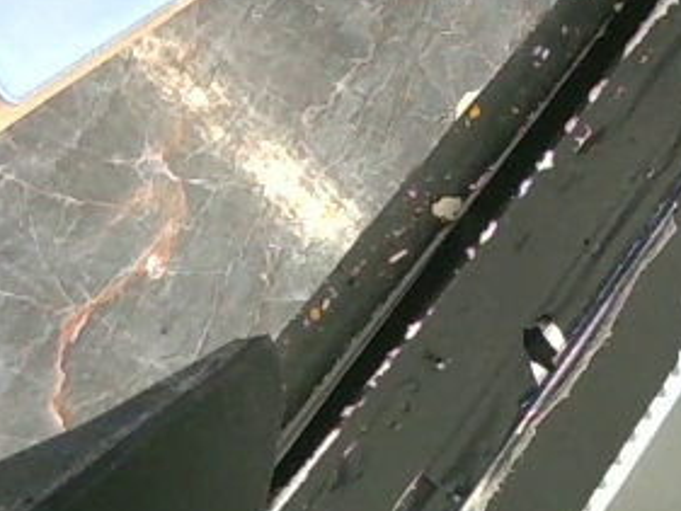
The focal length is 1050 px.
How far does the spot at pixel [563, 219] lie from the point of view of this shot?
36.7 cm
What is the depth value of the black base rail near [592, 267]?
37.9 cm
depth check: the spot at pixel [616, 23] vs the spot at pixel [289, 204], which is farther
The spot at pixel [616, 23]
